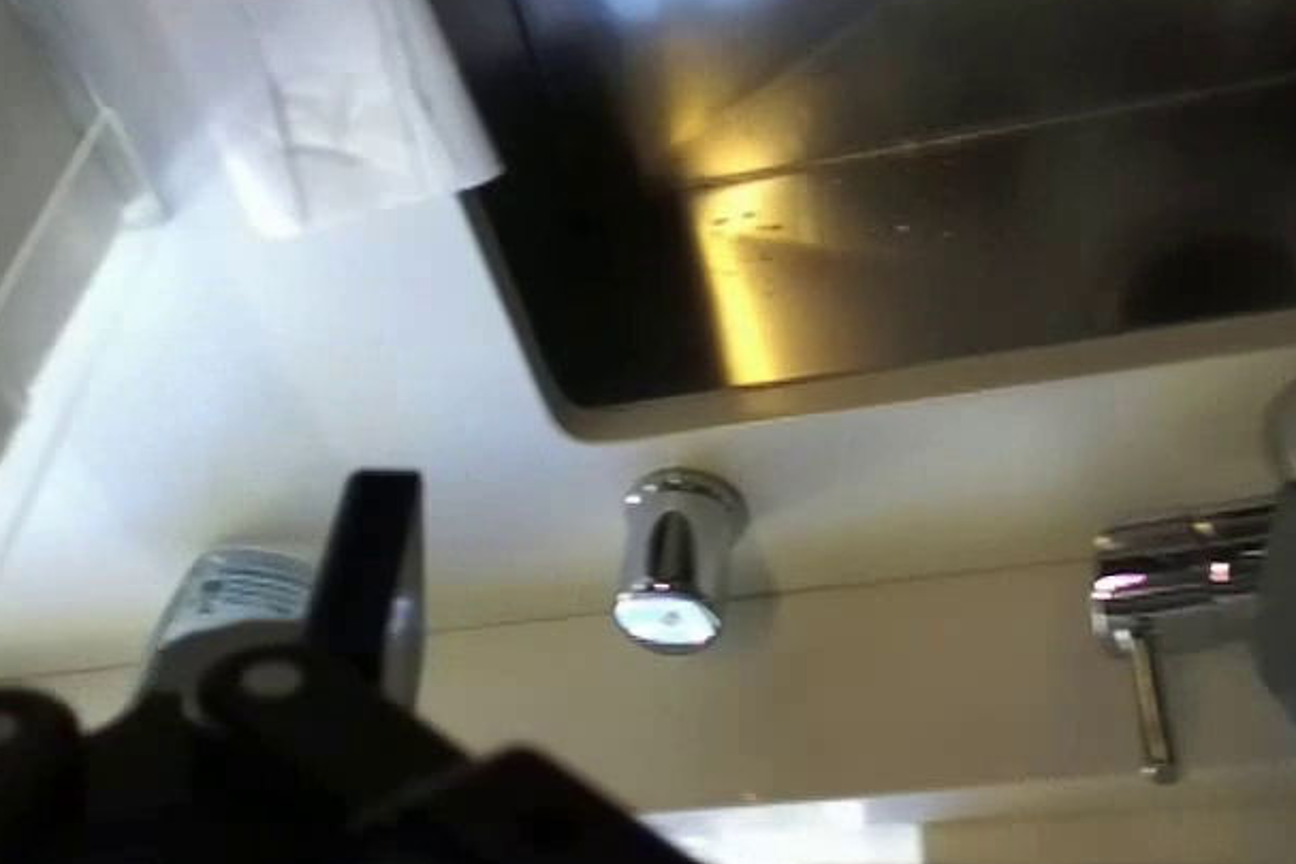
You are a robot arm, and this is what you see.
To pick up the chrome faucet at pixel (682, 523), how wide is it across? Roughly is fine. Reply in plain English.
Around 40 millimeters, I'd say.

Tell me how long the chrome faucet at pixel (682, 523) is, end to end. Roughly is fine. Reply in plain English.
I'd put the chrome faucet at pixel (682, 523) at 72 millimeters.

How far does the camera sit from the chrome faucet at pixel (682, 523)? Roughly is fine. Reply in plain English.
About 604 millimeters from the camera.

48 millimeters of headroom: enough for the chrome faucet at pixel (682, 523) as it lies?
No

